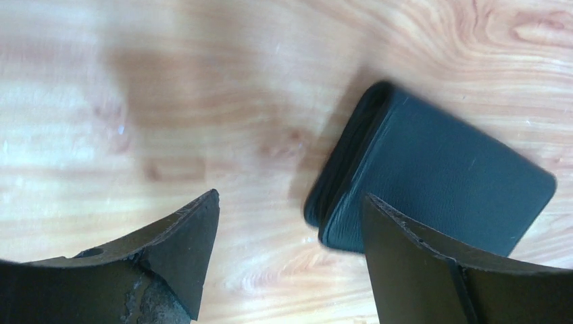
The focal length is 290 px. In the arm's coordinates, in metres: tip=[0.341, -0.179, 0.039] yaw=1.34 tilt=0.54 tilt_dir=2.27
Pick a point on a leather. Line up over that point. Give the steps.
Leather: at (412, 156)
Going straight down, the gripper lands at: (272, 173)
Error right in the image ≈ 0.093 m
Error up in the image ≈ 0.002 m
Image right, in the arm's axes = (cos(yaw), sin(yaw)) = (cos(1.34), sin(1.34)) = (0.229, 0.973)
Image up, in the arm's axes = (-sin(yaw), cos(yaw)) = (-0.973, 0.229)
Move = error right * image right + error up * image up = 0.093 * (0.229, 0.973) + 0.002 * (-0.973, 0.229) = (0.019, 0.091) m
New position = tip + move = (0.341, -0.179) + (0.019, 0.091) = (0.360, -0.088) m
Length of the move = sqrt(0.019^2 + 0.091^2) = 0.093 m
Lined up to begin with (within 0.02 m)? 0.093 >= 0.02, so no
